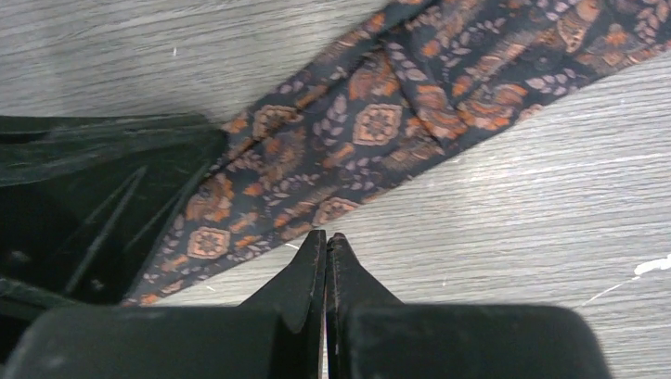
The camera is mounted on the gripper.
The range from the camera to the point at column 525, row 1 is 14.7 cm.
Between the point at column 486, row 1 and the point at column 210, row 264, the object deeper in the scene is the point at column 210, row 264.
In camera coordinates, the point at column 59, row 69 has a depth of 16.8 cm.
The depth of the point at column 578, row 304 is 18.9 cm.
From where the picture was taken, the point at column 6, row 105 is about 17.3 cm away.
The point at column 525, row 1 lies at a distance from the point at column 486, row 1 of about 1.4 cm.
From where the picture was taken, the point at column 349, row 42 is about 15.6 cm away.
